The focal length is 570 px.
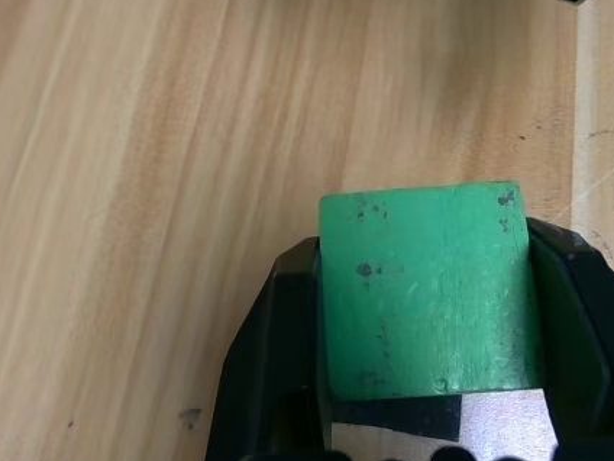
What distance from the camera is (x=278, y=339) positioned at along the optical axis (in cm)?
9.2

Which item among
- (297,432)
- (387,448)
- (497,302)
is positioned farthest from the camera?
(387,448)

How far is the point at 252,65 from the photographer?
0.711 feet

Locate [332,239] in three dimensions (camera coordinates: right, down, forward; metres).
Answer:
(0.005, 0.002, 0.119)

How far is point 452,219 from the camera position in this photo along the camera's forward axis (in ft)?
0.38

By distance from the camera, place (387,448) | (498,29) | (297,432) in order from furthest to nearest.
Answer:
1. (498,29)
2. (387,448)
3. (297,432)

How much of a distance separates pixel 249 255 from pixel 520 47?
12.9 cm

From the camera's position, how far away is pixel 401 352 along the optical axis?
0.361ft

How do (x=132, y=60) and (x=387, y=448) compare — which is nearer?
(x=387, y=448)

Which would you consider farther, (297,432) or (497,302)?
(497,302)

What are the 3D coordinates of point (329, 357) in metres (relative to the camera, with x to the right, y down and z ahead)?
(0.005, 0.025, 0.112)

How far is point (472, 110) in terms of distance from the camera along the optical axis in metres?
0.21

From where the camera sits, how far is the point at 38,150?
0.21 metres

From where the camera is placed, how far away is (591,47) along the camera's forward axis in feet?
0.69

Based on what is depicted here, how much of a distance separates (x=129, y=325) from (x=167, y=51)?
0.338 feet

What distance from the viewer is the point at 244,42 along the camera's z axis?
22.0 centimetres

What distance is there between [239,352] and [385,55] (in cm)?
15.4

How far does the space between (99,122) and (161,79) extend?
0.091 feet

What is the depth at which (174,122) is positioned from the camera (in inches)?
8.33

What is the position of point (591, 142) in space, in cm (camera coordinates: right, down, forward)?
(10.3, -3.2, 20.0)

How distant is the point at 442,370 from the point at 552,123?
0.13 m

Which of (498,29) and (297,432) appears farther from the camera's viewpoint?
(498,29)

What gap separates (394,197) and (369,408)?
0.273ft
